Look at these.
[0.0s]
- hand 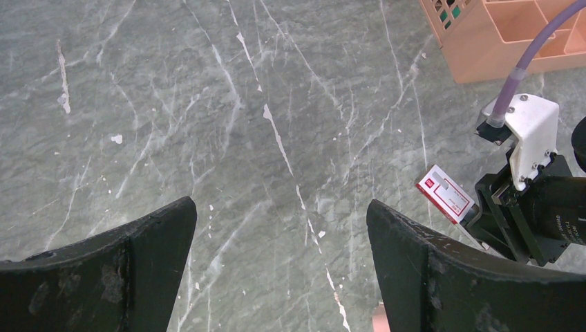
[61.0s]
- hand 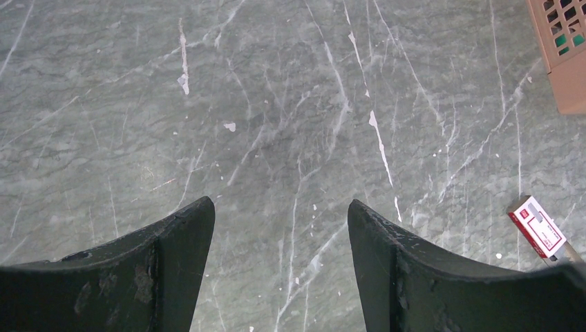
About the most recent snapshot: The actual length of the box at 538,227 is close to 73 millimetres.
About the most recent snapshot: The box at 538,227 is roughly 40 millimetres across.
